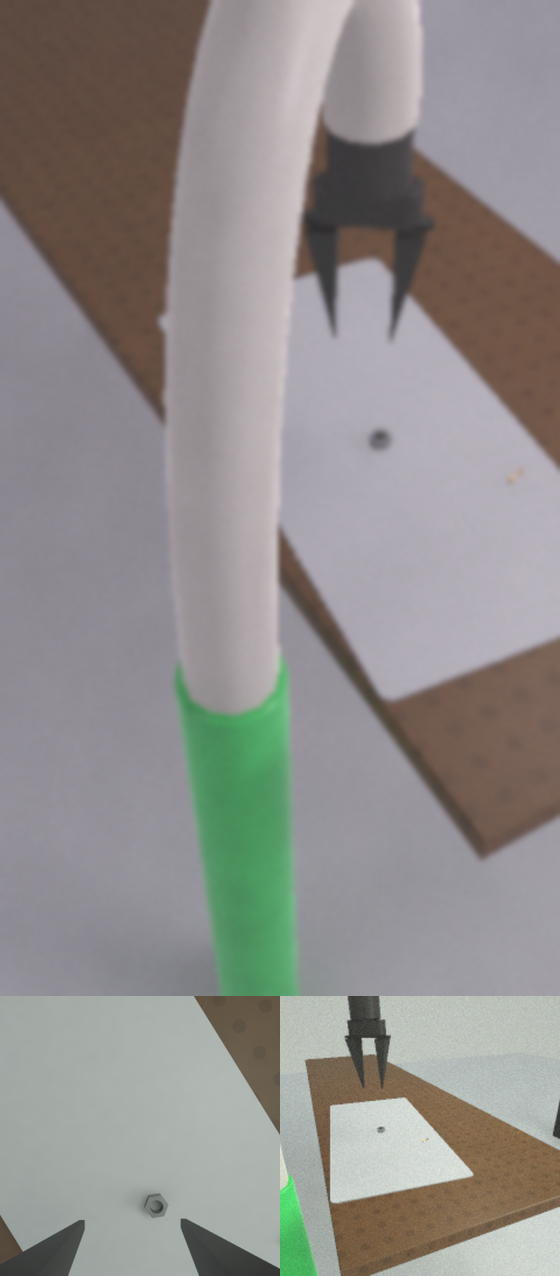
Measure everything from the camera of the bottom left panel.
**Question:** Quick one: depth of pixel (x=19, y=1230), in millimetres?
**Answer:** 233 millimetres

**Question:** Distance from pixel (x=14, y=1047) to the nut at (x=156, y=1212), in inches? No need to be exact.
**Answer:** 8 inches

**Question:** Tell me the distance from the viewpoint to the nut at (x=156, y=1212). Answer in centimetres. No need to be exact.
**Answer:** 23 centimetres

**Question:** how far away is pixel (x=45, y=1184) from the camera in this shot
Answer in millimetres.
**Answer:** 234 millimetres

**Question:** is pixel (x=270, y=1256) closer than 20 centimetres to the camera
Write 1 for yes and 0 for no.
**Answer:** 0

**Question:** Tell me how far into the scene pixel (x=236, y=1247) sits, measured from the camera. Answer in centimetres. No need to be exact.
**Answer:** 8 centimetres

